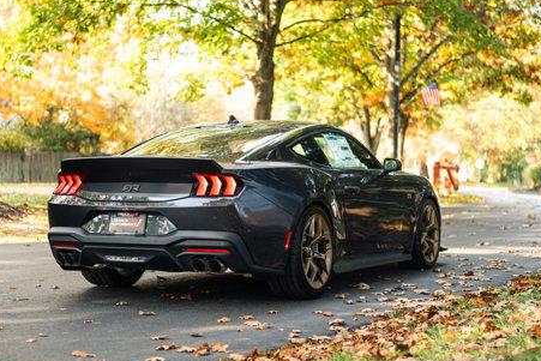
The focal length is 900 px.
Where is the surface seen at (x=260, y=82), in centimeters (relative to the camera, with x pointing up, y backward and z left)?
(253, -2316, 25)

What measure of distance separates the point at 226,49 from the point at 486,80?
1199 cm

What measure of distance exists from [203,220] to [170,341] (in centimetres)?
132

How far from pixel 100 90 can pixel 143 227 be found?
4213cm

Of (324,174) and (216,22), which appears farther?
(216,22)

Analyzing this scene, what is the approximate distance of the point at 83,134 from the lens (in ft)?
159

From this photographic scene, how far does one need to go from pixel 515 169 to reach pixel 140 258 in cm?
6712

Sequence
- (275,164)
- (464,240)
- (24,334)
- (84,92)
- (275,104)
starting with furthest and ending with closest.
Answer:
(275,104) → (84,92) → (464,240) → (275,164) → (24,334)

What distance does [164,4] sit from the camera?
22.3 metres

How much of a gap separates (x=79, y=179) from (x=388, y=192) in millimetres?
3400

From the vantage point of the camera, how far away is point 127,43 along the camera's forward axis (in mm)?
28363

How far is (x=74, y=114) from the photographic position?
46096 millimetres

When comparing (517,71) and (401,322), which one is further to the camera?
(517,71)

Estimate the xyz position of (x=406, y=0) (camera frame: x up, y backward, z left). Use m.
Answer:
(4.41, -22.12, -3.32)

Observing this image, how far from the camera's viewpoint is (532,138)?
74.9 metres

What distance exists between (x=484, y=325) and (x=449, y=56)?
29617mm

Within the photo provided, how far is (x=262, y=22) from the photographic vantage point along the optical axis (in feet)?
75.2

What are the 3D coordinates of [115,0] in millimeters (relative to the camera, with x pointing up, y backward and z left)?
(4383, -21786, 3769)

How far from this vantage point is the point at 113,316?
7.33 metres

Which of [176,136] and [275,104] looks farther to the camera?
[275,104]

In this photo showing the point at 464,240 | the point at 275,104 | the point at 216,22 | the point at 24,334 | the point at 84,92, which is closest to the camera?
the point at 24,334

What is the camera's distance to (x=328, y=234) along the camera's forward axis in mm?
8387

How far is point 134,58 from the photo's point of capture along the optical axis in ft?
90.6
